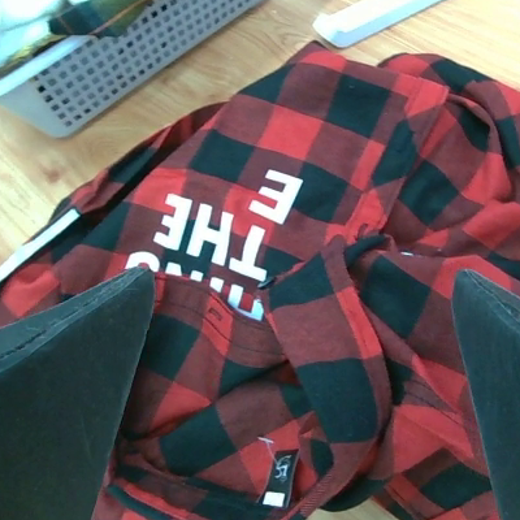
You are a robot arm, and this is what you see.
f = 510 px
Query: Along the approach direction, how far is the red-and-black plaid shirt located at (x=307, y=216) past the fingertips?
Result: 14.7 cm
